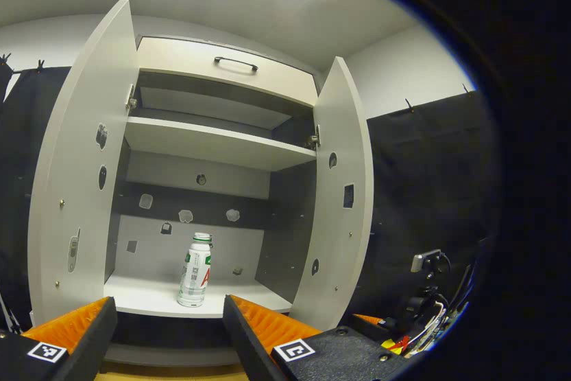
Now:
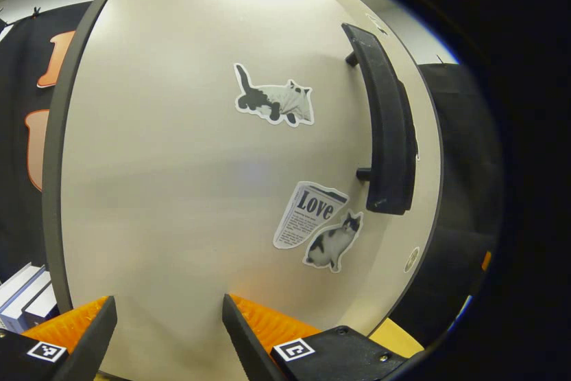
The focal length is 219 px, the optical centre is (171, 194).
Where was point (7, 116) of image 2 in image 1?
[16, 168]
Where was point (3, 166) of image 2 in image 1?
[10, 210]
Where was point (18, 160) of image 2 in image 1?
[23, 206]
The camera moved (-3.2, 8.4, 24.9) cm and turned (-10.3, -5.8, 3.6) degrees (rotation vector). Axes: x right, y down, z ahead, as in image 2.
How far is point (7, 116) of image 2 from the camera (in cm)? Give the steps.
Same point in image 1: (16, 168)
Lens distortion: too large to triangulate
Depth by eye ≈ 56.8 cm
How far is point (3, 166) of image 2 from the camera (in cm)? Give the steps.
Same point in image 1: (10, 210)
Lens distortion: too large to triangulate
Depth by eye ≈ 59.5 cm
